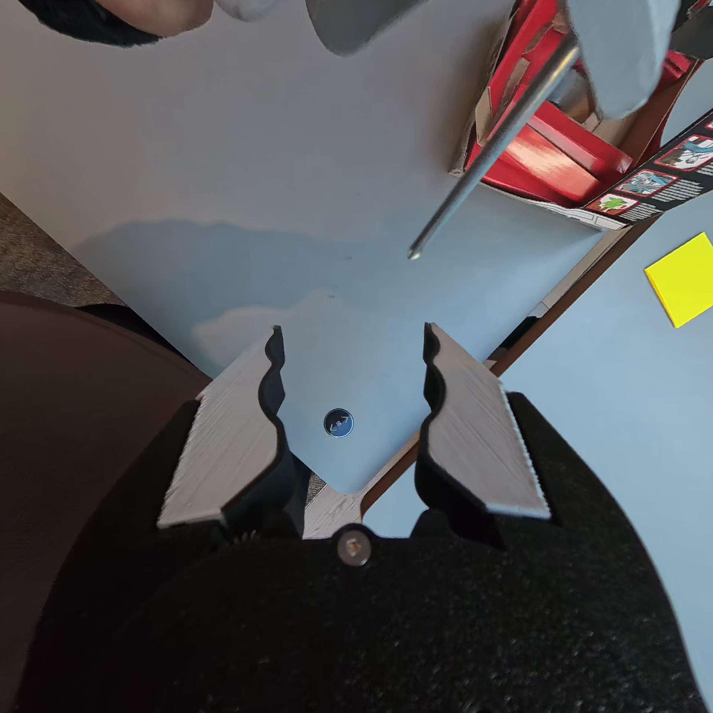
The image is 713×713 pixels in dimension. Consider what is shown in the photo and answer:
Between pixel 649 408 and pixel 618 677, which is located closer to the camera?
pixel 618 677

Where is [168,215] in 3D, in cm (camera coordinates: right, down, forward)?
(-20.9, -15.7, 33.2)

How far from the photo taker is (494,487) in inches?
2.59

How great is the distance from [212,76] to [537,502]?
469 millimetres

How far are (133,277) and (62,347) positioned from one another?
0.10 meters

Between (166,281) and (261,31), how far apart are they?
291mm

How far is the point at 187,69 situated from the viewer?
1.064 feet

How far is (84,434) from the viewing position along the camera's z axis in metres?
0.23

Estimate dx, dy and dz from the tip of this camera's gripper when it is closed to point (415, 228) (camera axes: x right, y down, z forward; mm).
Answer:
(69, -135, 196)

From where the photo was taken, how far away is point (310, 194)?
0.34 meters

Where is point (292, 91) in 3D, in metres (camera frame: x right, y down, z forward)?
(-0.071, -0.294, 0.332)

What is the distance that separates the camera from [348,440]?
0.36m

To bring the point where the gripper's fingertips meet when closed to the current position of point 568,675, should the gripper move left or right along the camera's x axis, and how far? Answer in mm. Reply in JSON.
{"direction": "right", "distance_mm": 28}

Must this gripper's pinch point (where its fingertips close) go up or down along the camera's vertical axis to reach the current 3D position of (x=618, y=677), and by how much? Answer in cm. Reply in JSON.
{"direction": "down", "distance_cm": 5.6}

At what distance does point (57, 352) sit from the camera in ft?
0.85

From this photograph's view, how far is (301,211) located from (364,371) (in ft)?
0.65

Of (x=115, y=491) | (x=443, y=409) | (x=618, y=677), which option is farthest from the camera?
(x=443, y=409)

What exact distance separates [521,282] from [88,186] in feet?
1.64

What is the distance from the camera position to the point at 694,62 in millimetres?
279

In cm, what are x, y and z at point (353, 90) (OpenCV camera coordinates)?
(-0.3, -29.8, 33.5)

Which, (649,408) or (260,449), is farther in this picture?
(649,408)

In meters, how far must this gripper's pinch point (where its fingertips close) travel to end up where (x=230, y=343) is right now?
0.24

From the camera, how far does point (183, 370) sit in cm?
33.8

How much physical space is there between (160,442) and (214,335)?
293mm

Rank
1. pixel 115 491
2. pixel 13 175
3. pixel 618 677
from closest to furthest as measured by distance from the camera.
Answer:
pixel 618 677, pixel 115 491, pixel 13 175

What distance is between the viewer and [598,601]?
0.160 feet

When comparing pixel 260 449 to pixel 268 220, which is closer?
pixel 260 449
